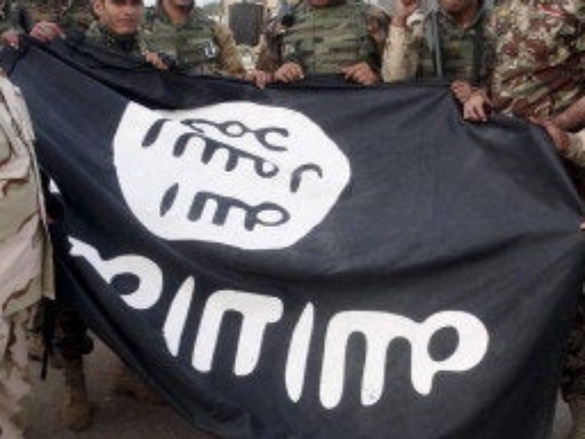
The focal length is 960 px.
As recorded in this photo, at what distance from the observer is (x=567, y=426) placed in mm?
4221

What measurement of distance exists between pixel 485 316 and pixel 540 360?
0.22 metres

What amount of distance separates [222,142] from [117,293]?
78 centimetres

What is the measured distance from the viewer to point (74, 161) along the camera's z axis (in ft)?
11.8

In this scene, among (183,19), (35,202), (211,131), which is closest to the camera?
(35,202)

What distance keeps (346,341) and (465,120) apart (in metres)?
0.94

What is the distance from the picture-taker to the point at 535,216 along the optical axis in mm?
3336

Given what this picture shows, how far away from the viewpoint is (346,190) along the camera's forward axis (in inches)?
141

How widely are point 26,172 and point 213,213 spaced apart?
0.81 metres

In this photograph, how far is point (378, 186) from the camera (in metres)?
3.55

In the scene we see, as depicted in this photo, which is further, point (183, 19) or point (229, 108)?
point (183, 19)

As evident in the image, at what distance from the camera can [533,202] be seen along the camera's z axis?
3.37 metres

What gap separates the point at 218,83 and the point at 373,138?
0.73 meters

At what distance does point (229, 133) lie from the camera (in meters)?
3.81

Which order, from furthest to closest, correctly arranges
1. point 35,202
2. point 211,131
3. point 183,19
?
1. point 183,19
2. point 211,131
3. point 35,202

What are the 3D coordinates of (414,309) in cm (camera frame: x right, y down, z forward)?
(41, 31, 332)

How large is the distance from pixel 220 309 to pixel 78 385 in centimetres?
111

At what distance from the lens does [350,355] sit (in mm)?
3303

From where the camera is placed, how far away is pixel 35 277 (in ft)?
10.2

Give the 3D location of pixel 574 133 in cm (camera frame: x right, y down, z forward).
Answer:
(105, -32, 364)

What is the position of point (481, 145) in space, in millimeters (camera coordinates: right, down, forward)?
(681, -271, 3519)

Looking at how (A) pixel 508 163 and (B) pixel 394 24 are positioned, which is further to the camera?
(B) pixel 394 24
